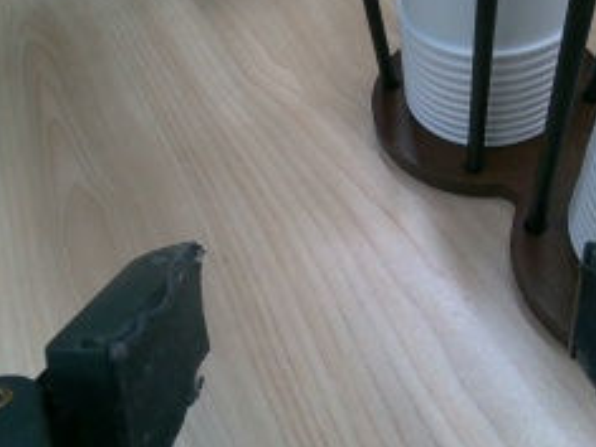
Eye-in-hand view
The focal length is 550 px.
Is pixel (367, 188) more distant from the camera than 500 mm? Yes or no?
no

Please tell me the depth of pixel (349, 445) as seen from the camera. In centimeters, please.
approx. 19 cm

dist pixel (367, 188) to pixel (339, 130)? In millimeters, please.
approx. 40 mm

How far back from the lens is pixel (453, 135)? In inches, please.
approx. 9 in

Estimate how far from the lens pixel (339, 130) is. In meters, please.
approx. 0.27 m

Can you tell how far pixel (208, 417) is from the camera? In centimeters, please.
approx. 21 cm

